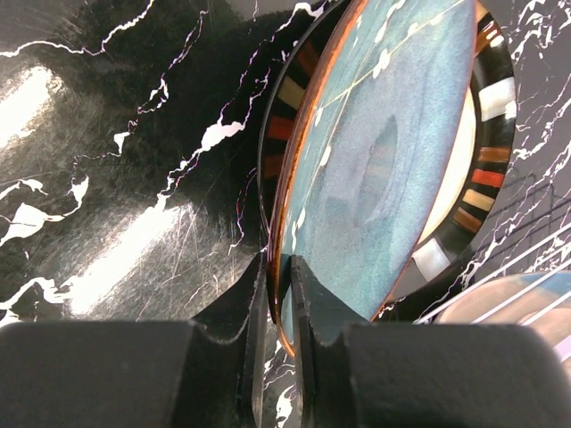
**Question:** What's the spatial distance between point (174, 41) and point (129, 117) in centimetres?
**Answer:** About 4.6 cm.

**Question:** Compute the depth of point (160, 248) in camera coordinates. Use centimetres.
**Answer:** About 21.0 cm.

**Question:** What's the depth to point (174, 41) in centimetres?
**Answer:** About 17.8 cm.

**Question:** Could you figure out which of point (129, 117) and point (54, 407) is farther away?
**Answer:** Point (129, 117).

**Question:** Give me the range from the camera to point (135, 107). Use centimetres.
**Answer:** About 18.0 cm.

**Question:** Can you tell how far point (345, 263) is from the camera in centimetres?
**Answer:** About 20.1 cm.

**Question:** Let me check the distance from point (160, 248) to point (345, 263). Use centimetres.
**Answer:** About 11.1 cm.

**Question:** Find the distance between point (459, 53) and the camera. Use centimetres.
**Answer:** About 18.4 cm.

